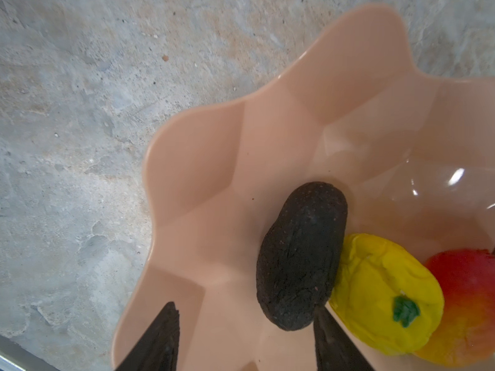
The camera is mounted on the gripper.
From the camera's view, to which side is the yellow citrus displaced from the gripper, left or right?
Answer:
Right.
After a quarter turn to the right, which edge would the yellow citrus be closer to, the top or bottom?
Answer:
Bottom.
